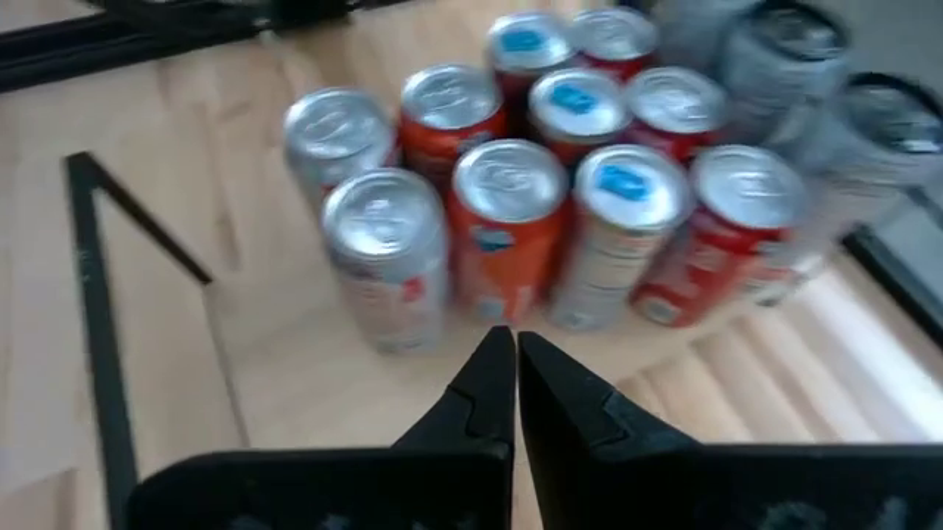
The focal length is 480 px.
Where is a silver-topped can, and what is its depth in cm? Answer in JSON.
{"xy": [380, 214], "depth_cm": 22.9}
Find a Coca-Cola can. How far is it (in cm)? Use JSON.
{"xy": [752, 193], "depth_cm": 24.4}
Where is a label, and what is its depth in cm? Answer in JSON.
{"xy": [570, 97], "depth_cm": 26.0}
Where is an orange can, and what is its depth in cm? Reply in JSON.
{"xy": [509, 183], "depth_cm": 24.4}
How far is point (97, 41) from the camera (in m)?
0.52
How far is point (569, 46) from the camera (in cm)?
28.6
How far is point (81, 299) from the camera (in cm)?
19.0
